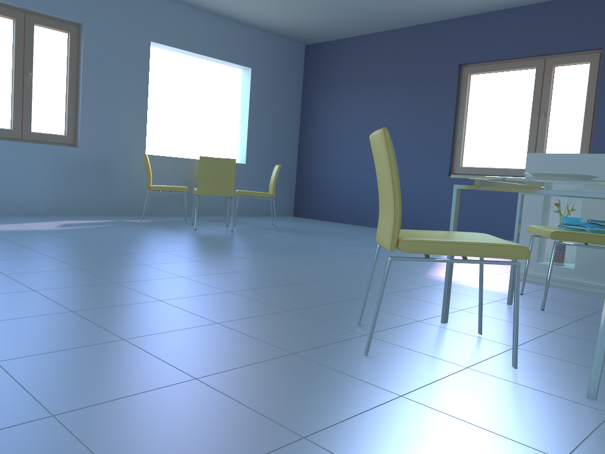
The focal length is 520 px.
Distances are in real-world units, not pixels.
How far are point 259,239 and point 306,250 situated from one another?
64 centimetres

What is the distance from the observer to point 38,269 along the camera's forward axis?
2.59 meters

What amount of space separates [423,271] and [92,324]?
7.36 feet

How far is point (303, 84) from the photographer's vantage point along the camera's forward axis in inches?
301

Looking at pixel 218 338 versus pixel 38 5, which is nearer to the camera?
pixel 218 338

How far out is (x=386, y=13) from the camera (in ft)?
19.6

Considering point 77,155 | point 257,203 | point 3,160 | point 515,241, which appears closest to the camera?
point 515,241

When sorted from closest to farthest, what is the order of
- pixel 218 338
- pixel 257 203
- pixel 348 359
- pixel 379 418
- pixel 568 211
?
pixel 379 418, pixel 348 359, pixel 218 338, pixel 568 211, pixel 257 203

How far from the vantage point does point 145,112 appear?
5955mm

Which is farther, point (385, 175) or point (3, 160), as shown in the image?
point (3, 160)

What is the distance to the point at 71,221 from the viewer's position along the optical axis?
4.94 m

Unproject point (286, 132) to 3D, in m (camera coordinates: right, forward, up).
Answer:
(-0.23, 7.53, 1.36)

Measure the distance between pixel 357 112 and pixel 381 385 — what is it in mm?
5928

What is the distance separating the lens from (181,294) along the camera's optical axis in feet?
7.44

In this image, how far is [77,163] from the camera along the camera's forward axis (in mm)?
5470

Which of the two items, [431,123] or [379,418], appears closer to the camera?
[379,418]

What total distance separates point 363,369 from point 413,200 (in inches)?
199

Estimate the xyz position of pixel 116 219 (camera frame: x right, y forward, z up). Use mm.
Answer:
(-1951, 5483, 83)

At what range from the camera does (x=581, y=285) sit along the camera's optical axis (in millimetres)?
3032

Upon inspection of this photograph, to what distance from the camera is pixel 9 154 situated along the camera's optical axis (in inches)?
197

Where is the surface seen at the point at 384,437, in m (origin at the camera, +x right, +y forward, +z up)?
(0.17, 1.10, -0.44)

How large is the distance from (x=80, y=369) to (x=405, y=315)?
130cm

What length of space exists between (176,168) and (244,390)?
17.5 ft
